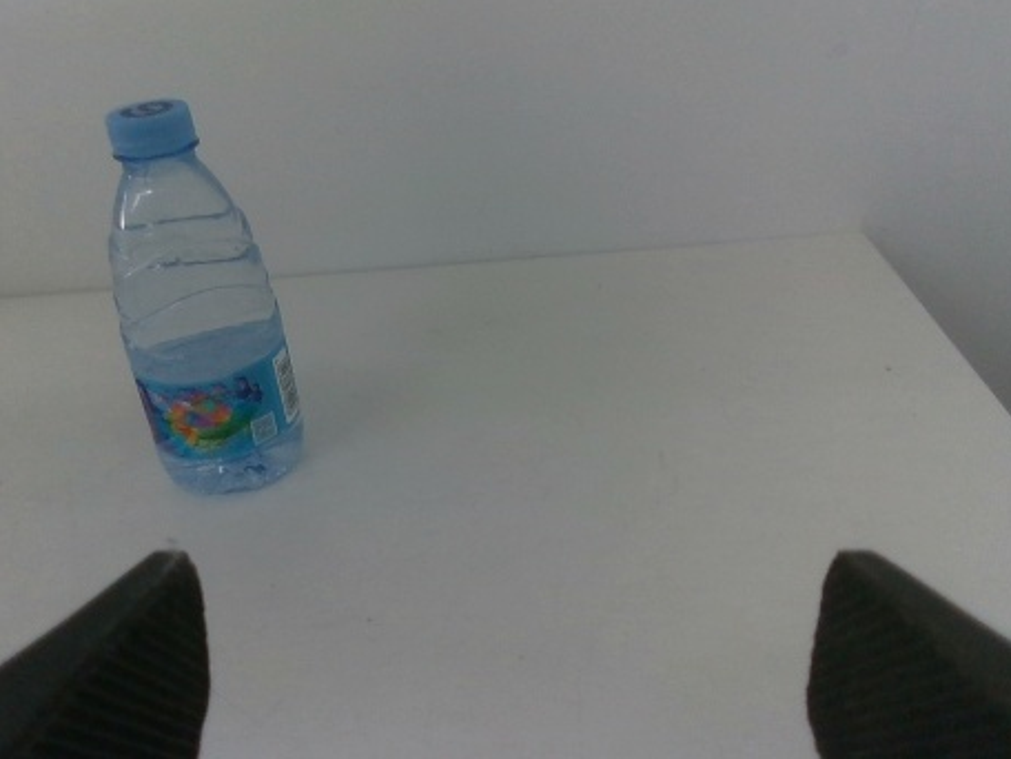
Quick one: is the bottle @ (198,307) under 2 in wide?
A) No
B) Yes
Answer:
A
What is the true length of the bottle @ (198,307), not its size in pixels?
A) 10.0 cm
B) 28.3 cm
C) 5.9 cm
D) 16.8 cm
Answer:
D
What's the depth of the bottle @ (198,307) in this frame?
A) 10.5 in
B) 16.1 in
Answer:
B
